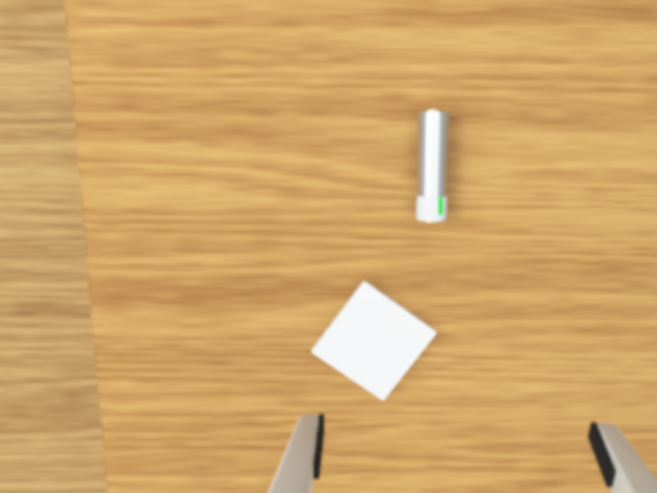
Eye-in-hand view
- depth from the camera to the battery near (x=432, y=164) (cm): 41.7
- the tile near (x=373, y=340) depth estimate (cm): 45.3
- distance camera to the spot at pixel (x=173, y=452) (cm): 48.0
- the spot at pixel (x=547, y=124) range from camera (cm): 42.8
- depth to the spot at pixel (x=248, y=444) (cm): 47.8
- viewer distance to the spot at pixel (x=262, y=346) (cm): 46.3
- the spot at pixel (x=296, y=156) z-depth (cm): 43.7
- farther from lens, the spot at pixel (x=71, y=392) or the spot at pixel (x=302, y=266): spot at pixel (x=71, y=392)
